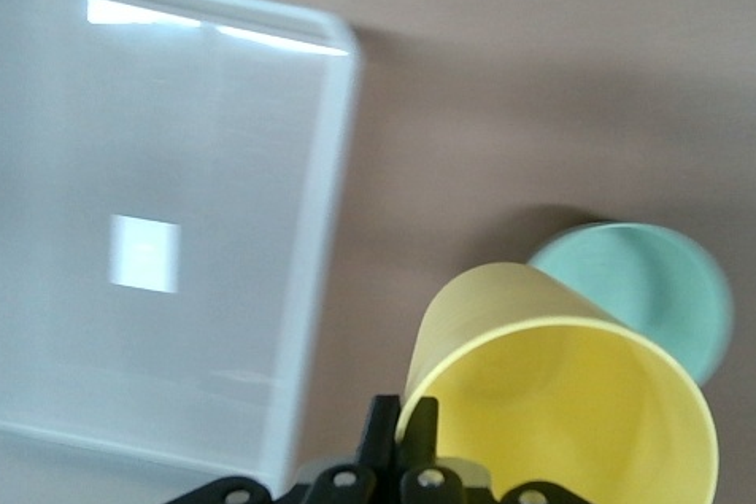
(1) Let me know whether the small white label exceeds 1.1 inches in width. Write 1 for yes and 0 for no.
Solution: 1
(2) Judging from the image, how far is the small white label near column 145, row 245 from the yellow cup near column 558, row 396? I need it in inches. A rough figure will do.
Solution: 11 inches.
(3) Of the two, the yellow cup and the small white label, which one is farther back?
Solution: The small white label.
